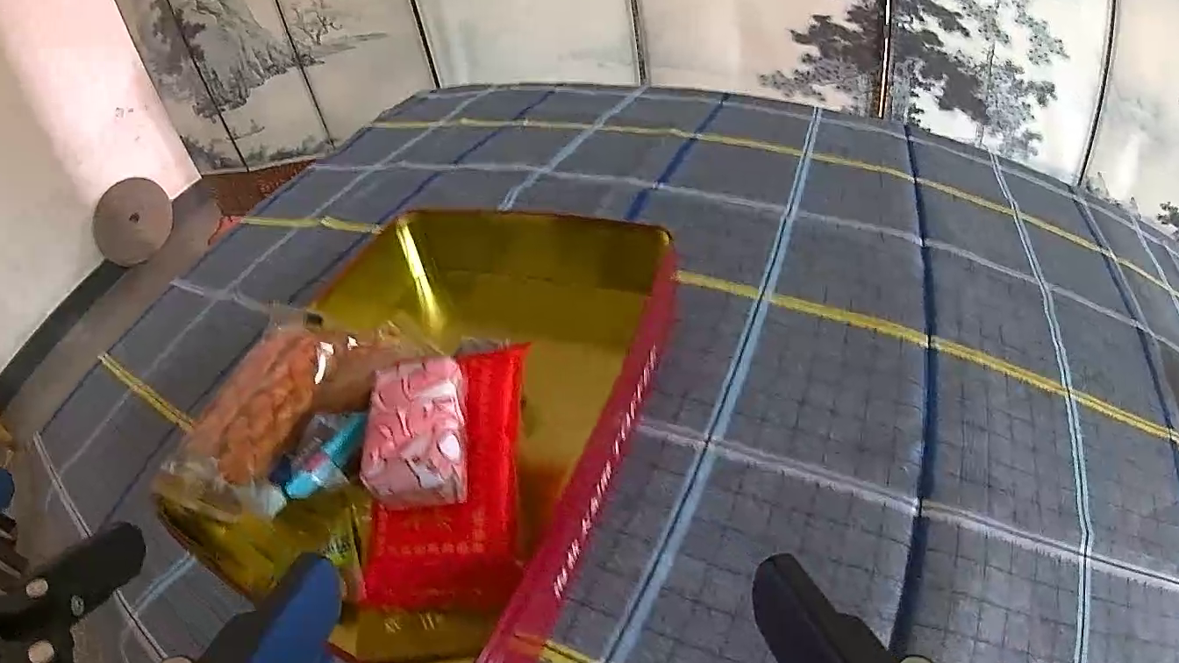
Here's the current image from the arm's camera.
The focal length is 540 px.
Measured across, the pink-and-white packet comes to 3 cm.
The segment joining the plaid-covered table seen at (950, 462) and the pink-and-white packet seen at (415, 445) has a length of 23 cm.
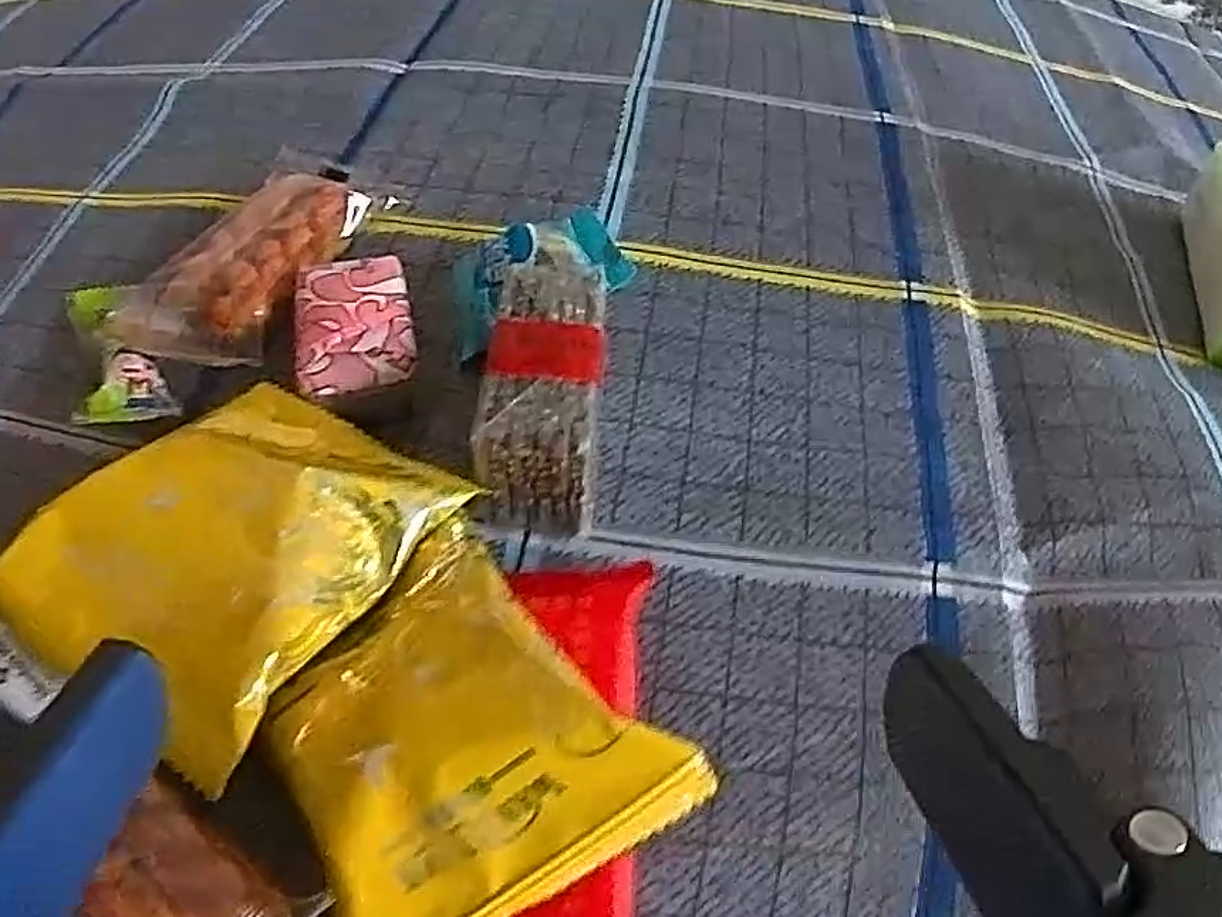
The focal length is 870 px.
Measured across, the pink packet comes to 3 cm.
The segment joining the small green wrapper seen at (121, 377) and the pink packet seen at (355, 327) has a length of 7 cm.
